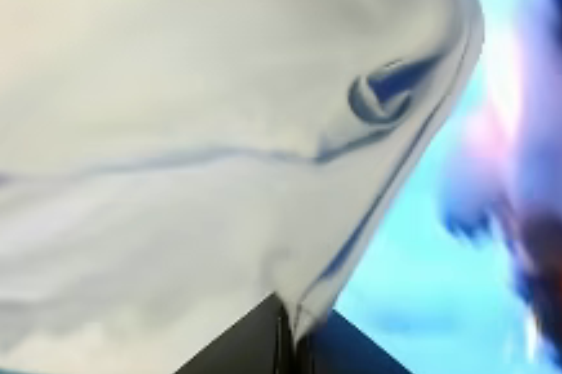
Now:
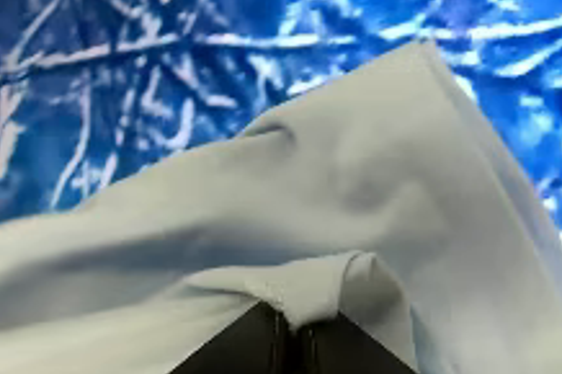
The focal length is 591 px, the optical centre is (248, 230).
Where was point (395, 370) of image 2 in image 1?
on the gripper
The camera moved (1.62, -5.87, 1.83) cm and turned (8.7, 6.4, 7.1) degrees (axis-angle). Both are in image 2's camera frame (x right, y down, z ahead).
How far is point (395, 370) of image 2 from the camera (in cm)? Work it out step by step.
In image 1: it moves with the camera, so can't triangulate
Depth by eye ≈ 12.0 cm
